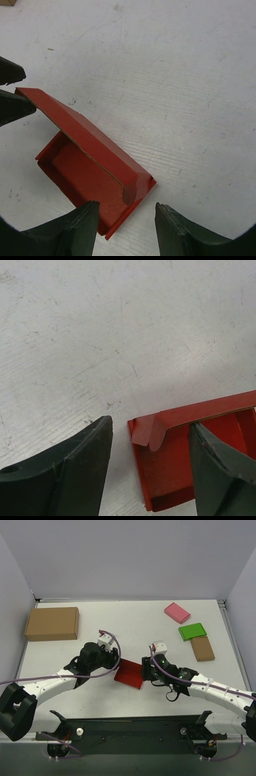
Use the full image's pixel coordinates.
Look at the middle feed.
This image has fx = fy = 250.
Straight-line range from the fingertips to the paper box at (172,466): 0.119 metres.
